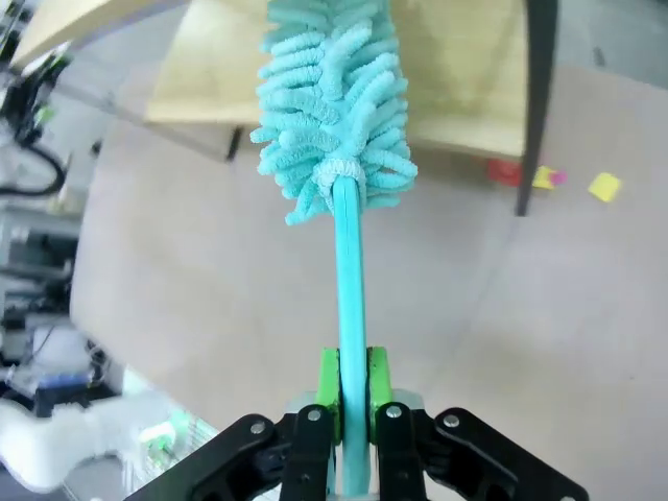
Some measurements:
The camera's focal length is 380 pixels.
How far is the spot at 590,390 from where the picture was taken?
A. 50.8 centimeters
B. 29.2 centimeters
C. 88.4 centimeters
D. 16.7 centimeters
B. 29.2 centimeters
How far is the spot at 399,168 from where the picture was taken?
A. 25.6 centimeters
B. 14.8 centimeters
B. 14.8 centimeters
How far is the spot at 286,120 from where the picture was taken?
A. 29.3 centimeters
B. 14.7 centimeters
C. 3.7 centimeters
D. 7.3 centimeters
B. 14.7 centimeters
